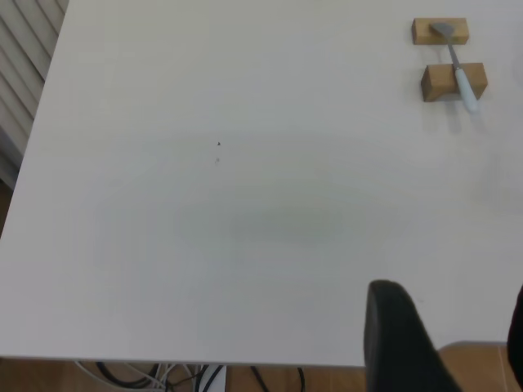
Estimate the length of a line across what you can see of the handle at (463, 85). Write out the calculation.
True size ≈ 5.2 cm
Endpoints: (456, 69), (474, 111)
Size in the image = √((474 − 456)² + (111 − 69)²) = 46 px
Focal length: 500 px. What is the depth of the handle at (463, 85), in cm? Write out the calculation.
Distance from the camera = focal length × true size / size in the image = 500 × 5.2 / 46 = 56.5 cm
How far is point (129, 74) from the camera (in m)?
0.608
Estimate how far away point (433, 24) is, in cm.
60.0
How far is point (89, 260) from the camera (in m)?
0.503
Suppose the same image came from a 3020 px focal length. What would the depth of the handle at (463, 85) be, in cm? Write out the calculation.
Distance from the camera = focal length × true size / size in the image = 3020 × 5.2 / 46 = 341.4 cm
